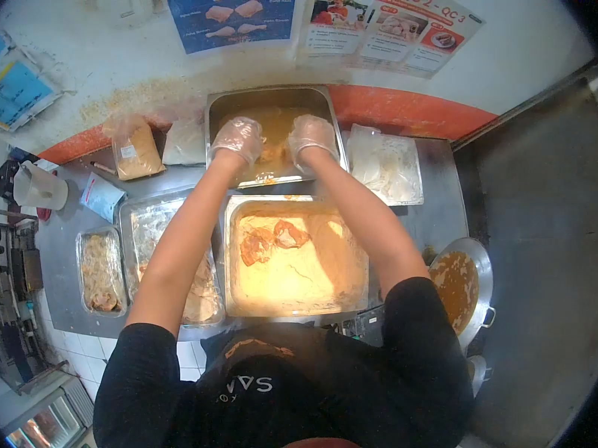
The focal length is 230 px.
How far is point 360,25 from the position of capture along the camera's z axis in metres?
0.318

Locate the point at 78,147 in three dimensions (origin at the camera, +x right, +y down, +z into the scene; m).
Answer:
(-0.739, -0.255, 0.469)

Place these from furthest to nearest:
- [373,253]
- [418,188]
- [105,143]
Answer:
[418,188], [105,143], [373,253]

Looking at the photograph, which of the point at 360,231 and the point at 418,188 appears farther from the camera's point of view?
the point at 418,188

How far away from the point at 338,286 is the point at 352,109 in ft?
1.824

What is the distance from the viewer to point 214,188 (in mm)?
378

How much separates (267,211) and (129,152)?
43.0 cm

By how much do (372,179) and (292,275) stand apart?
486 mm

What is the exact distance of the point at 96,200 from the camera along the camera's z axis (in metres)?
0.493

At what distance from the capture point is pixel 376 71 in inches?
19.33

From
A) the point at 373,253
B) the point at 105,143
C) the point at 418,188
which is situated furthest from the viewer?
the point at 418,188

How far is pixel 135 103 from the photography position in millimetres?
414

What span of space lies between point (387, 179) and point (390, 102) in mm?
312

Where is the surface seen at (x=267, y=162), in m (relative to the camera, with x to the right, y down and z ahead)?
(-0.077, -0.152, 0.556)

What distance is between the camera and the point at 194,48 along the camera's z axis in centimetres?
31.3

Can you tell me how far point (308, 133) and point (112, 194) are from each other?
579mm

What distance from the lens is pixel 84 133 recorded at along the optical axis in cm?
42.9

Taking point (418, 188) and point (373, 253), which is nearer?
point (373, 253)

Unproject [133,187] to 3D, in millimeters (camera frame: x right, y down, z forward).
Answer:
(-507, -109, 569)

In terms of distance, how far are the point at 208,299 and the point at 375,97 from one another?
79.4 centimetres

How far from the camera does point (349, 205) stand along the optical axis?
15.30 inches

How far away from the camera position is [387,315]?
332 mm
